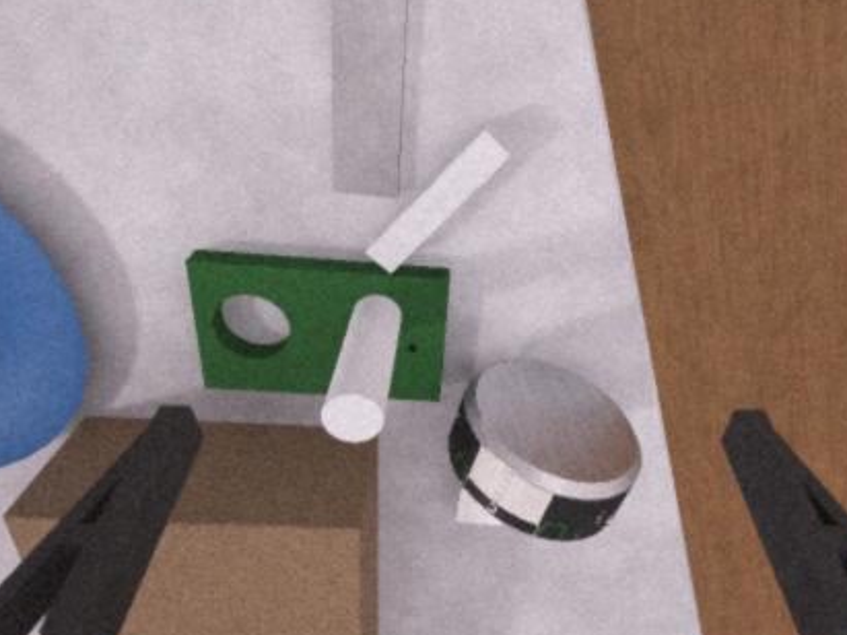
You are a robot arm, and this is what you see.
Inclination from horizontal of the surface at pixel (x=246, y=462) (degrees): 90
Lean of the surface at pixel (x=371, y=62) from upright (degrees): 90
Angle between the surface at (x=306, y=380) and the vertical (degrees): 90
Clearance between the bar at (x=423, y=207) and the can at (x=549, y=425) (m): 0.062
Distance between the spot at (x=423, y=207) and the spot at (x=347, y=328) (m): 0.074
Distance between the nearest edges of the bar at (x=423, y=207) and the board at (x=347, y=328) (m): 0.004
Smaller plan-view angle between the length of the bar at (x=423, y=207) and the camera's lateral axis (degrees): 48
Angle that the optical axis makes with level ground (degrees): 57
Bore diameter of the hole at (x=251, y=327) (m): 0.036
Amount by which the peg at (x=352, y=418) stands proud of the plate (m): 0.070
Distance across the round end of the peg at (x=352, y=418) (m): 0.022
